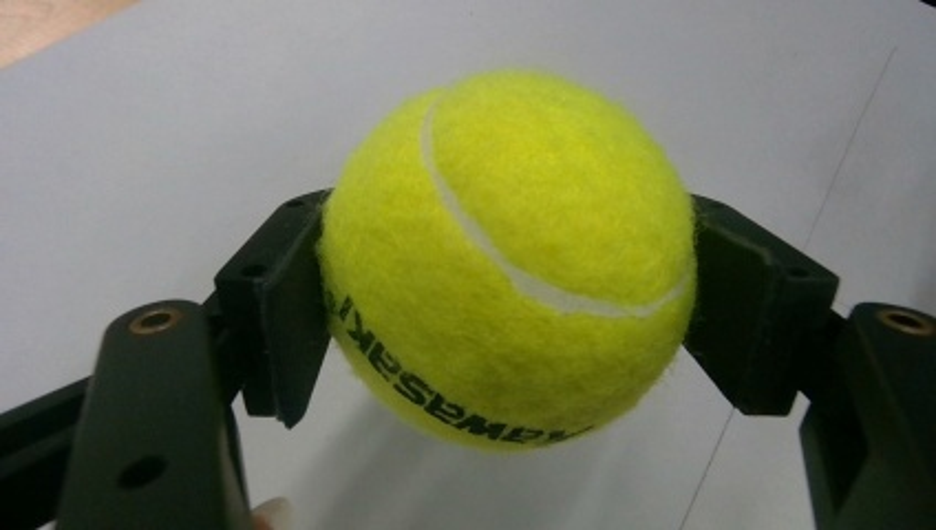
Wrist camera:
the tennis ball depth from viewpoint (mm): 69
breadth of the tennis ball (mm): 65
